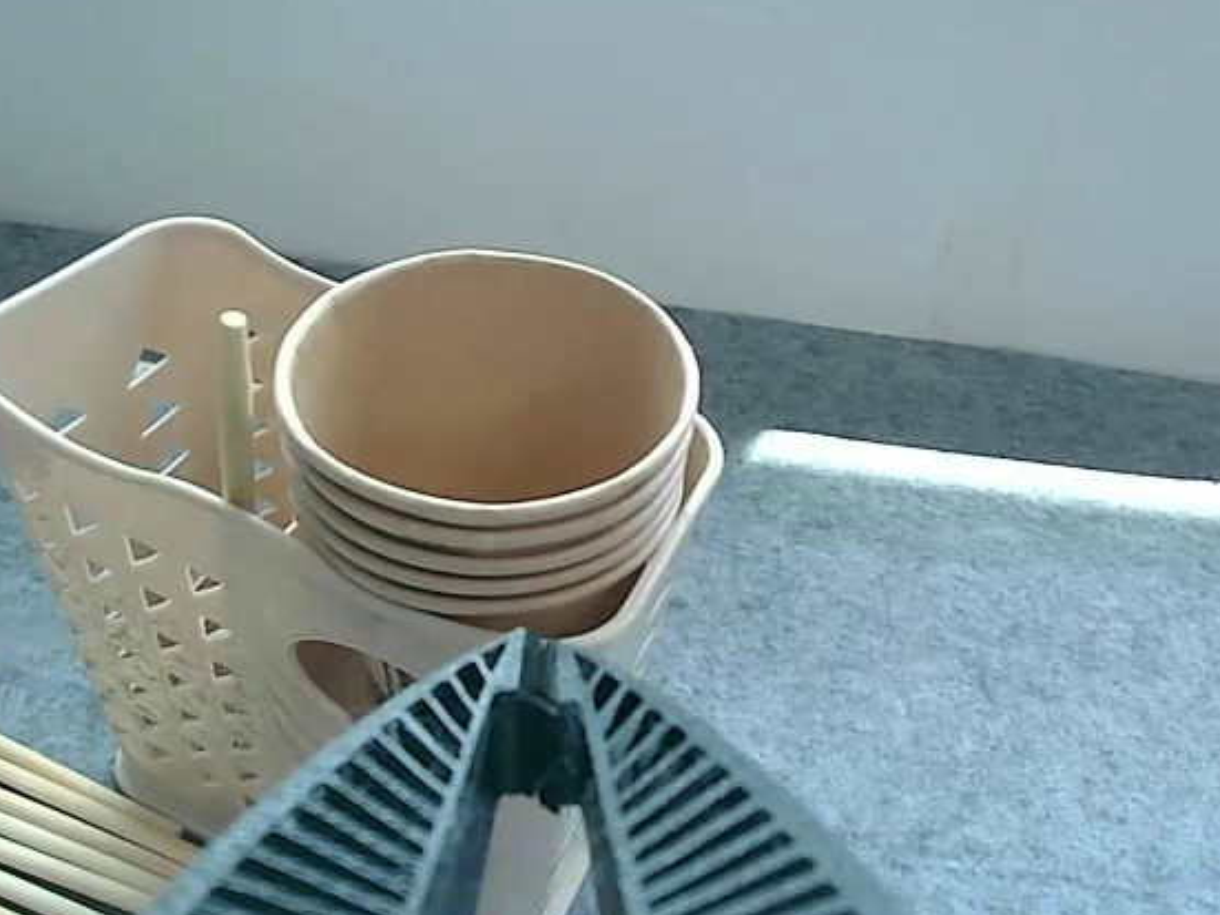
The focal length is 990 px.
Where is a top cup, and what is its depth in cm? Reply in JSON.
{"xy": [472, 388], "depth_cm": 21.5}
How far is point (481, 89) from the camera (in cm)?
46.1
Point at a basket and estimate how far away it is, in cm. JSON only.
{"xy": [231, 650], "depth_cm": 21.1}
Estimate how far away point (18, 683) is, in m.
0.316
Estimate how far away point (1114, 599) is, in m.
0.419
